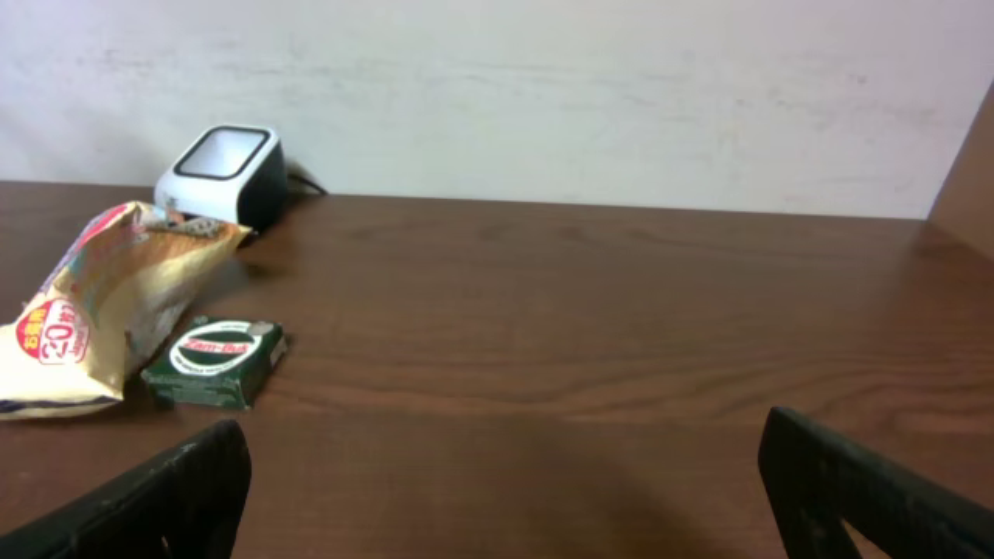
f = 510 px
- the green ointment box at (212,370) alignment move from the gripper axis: left by 177mm, down by 112mm
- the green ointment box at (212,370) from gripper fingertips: 281mm
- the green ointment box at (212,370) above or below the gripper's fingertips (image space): above
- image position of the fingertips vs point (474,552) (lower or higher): higher
